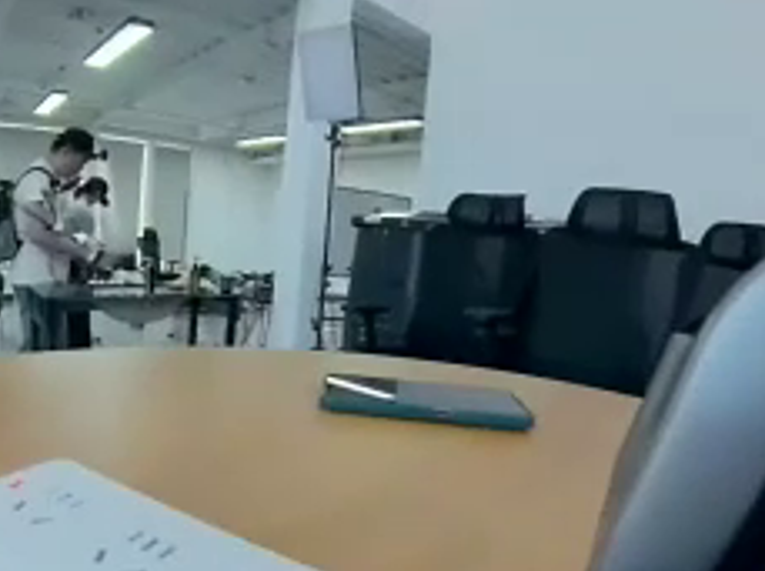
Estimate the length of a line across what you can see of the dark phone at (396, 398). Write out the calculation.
Real span ≈ 17.1 cm
Opposite edges: (321, 390), (533, 414)
Span in pixels = √((533 − 321)² + (414 − 390)²) = 213 px
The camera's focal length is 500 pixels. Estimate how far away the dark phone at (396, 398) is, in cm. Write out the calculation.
Distance = focal length × real span ÷ span in pixels = 500 × 17.1 ÷ 213 = 40.1 cm
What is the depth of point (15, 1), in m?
2.98
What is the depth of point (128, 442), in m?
0.28
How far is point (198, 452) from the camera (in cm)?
28.5
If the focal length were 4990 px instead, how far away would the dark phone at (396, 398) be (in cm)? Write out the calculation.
Distance = focal length × real span ÷ span in pixels = 4990 × 17.1 ÷ 213 = 400.6 cm
